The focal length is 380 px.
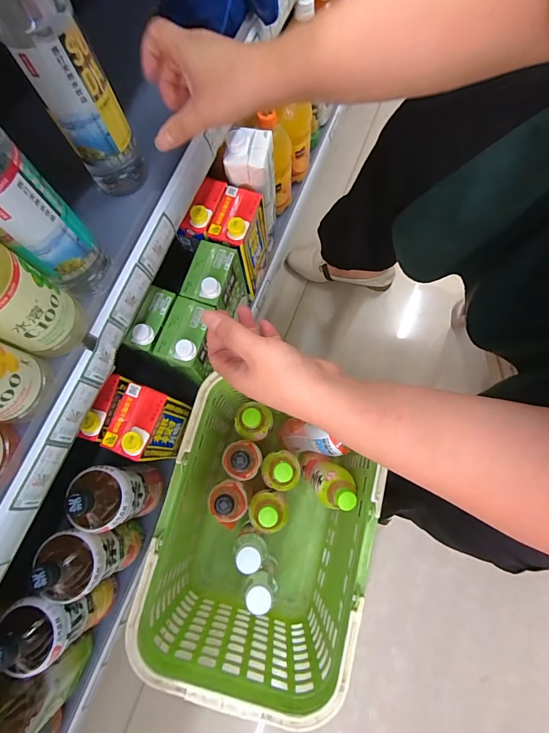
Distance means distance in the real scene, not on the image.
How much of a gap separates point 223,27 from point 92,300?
1.145 ft

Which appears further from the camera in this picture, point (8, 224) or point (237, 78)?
point (237, 78)

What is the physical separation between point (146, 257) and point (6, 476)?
24.3cm

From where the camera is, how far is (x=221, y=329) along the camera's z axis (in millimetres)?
306

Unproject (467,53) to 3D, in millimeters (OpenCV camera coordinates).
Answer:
(144, -233, 281)

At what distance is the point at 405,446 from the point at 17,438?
0.332 m

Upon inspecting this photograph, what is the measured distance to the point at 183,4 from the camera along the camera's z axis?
17.03 inches

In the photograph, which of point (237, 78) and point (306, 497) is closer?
point (237, 78)

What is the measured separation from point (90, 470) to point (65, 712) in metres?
0.365

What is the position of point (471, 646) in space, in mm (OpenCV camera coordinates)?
(373, 531, 715)

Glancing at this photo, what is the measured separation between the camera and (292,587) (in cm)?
71.5

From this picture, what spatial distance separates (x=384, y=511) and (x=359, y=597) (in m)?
0.115

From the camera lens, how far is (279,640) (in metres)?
0.621

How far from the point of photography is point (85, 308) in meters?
0.365

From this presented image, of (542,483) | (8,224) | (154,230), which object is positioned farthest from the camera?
(154,230)

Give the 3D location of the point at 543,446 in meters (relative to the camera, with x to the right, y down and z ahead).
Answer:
(0.176, 0.053, 0.246)

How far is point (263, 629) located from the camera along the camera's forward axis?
63.9 centimetres

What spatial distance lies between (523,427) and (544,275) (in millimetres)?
259

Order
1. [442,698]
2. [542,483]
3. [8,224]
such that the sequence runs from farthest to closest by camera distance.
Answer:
[442,698] → [8,224] → [542,483]

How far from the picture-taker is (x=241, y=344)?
0.299 meters

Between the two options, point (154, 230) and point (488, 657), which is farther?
point (488, 657)

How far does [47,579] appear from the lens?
42.4 cm

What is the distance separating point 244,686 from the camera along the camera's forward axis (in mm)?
499
